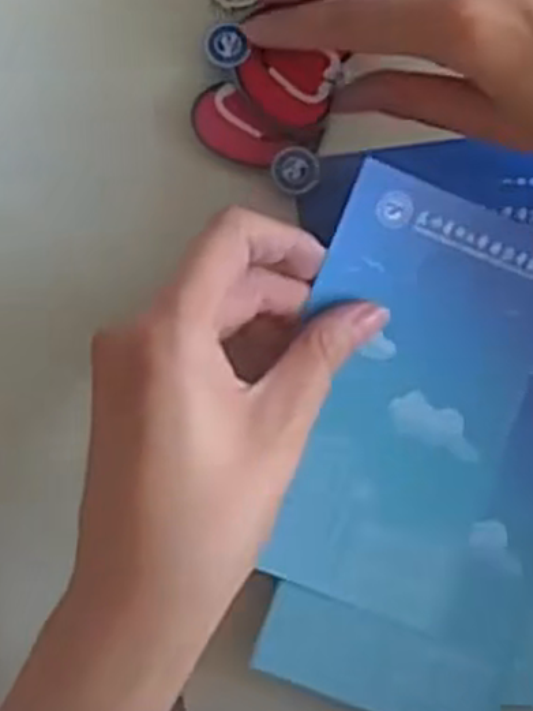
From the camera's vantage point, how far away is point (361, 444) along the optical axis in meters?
0.341

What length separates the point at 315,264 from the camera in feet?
1.070

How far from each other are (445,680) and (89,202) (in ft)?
0.664

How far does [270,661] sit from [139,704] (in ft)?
0.236

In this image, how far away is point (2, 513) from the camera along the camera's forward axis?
15.23 inches

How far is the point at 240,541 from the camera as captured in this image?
0.290 meters

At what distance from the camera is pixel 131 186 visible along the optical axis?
1.220 feet

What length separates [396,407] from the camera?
0.343 m

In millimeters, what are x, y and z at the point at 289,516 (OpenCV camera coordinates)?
(7, 50, 340)

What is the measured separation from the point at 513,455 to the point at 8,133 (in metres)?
0.210

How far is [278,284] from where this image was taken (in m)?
0.323

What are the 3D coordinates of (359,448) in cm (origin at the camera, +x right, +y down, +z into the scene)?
(3.0, 2.9, 34.1)

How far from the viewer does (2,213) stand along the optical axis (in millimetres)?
372

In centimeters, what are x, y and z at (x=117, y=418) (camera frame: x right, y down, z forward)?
(-4.2, 1.7, 29.1)

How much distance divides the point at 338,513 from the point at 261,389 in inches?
2.37

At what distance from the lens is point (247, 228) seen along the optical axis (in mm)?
304
